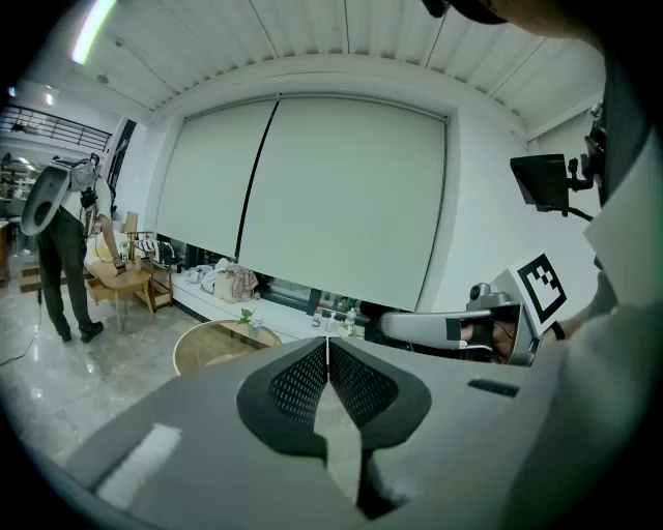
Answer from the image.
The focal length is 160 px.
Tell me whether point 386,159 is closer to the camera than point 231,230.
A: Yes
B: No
A
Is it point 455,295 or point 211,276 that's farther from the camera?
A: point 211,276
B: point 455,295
A
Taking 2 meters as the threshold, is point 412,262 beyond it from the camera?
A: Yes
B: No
B
